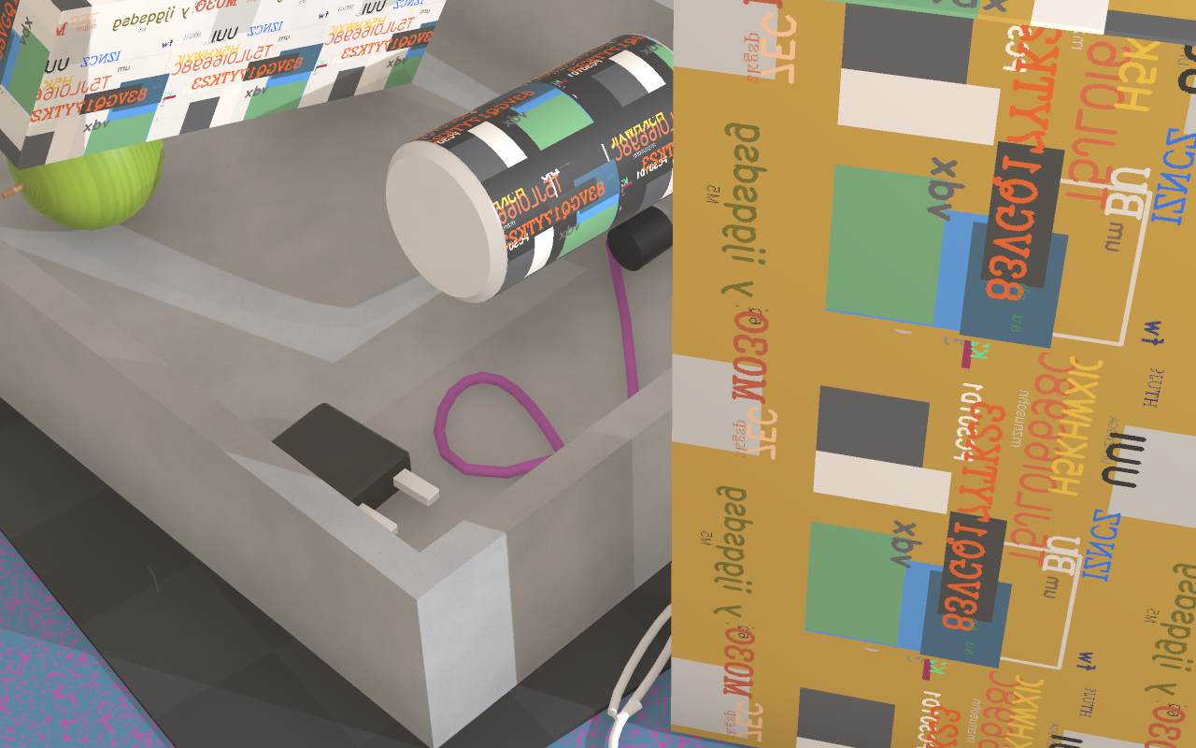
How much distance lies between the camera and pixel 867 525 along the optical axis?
63.8cm

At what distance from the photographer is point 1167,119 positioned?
1.705ft

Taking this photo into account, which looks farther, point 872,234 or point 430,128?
point 430,128

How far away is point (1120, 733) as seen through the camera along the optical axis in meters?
0.671

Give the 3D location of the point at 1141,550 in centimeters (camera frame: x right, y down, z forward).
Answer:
(15.2, 4.9, 61.7)

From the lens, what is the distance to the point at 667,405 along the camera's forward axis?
0.732 metres

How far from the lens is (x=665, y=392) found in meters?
0.737

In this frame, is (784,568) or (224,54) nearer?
(784,568)

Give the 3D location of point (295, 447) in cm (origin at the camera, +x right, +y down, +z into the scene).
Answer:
(-10.9, 2.7, 80.0)

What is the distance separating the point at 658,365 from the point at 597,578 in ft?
0.421

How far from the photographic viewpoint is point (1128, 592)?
24.78 inches

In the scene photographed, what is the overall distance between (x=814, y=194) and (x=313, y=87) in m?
0.411

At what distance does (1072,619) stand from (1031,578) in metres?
0.020

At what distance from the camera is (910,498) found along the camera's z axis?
62.6 centimetres

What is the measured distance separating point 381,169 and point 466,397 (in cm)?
14.8

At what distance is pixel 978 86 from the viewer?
527mm

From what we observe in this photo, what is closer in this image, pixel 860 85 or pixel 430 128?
pixel 860 85

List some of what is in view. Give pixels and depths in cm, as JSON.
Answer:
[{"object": "can", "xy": [536, 169], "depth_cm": 81.7}, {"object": "cap", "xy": [641, 238], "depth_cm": 87.6}]
